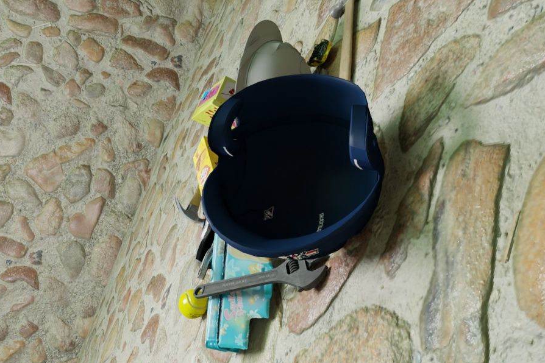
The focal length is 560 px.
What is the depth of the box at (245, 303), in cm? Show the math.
Edges: (217, 235), (208, 348)
True size across the line of sight ≈ 20.2 cm
Size in the image = √((217 - 208)² + (348 - 235)²) = 113 px
Depth = focal length × true size / size in the image = 560 × 20.2 / 113 = 100.1 cm
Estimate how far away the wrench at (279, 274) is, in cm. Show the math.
Edges: (198, 285), (325, 277)
True size across the line of sight ≈ 20.5 cm
Size in the image = √((325 - 198)² + (285 - 277)²) = 127 px
Depth = focal length × true size / size in the image = 560 × 20.5 / 127 = 90.4 cm
